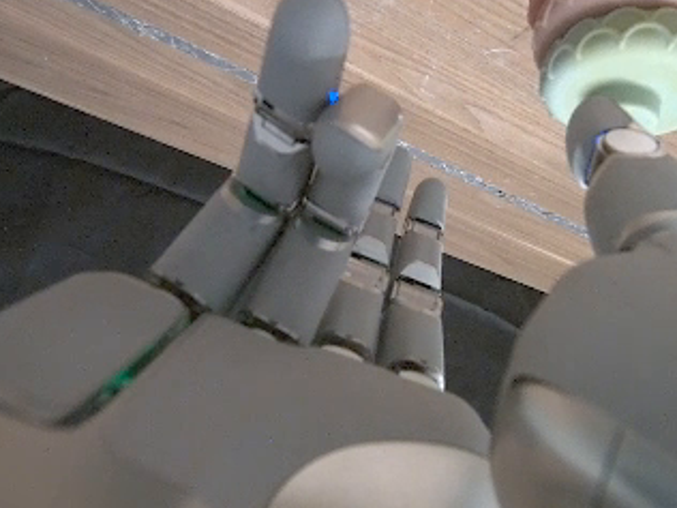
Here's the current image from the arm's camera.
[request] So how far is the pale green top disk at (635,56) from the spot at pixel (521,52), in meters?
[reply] approx. 0.13 meters
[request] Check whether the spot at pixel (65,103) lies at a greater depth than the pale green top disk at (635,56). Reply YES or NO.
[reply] YES
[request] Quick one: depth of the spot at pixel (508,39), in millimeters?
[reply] approx. 260 millimeters
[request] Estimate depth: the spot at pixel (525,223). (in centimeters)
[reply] approx. 52 centimeters
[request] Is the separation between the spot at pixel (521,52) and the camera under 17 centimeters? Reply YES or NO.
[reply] NO
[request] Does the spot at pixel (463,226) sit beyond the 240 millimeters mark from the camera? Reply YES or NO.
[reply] YES
